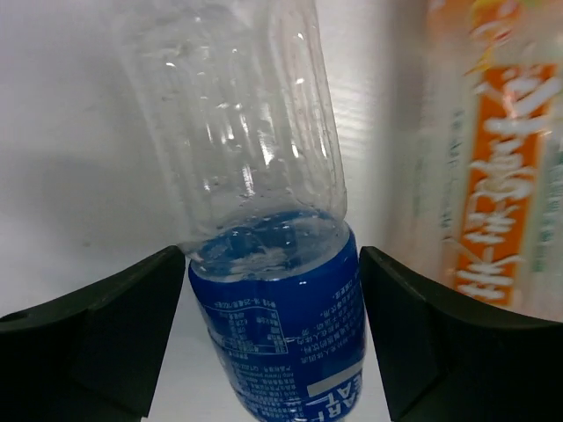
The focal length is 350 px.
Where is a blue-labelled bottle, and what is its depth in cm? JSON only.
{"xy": [227, 75], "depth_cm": 14.0}
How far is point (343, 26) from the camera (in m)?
0.141
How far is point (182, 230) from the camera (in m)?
0.157
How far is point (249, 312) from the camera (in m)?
0.108
